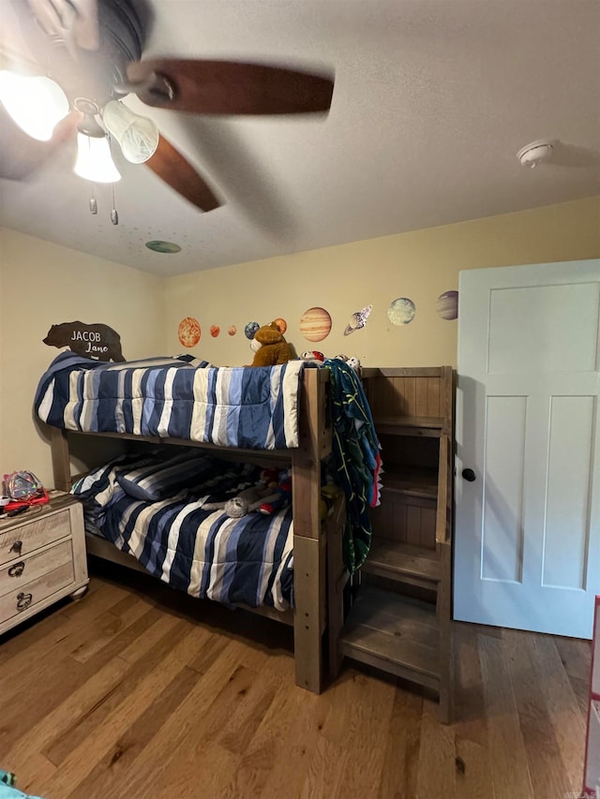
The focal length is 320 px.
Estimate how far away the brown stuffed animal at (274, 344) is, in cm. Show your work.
Edges: (253, 357), (296, 357)
Real span ≈ 28.5 cm
Apparent span = 296 − 253 = 43 px
Distance = focal length × real span / apparent span = 320 × 28.5 / 43 = 212.1 cm
